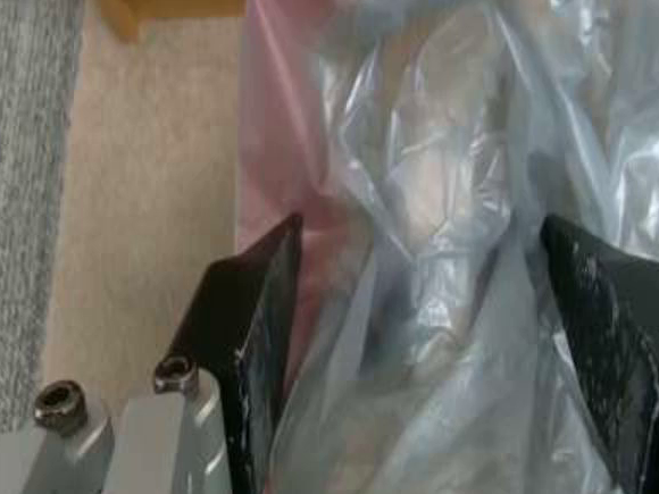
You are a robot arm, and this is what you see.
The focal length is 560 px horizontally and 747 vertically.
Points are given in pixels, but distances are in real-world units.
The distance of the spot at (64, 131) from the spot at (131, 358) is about 15 cm.
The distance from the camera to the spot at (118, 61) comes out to 44 cm.
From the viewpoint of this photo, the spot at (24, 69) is 45 cm away.
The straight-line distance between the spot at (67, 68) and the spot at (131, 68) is 5 cm.
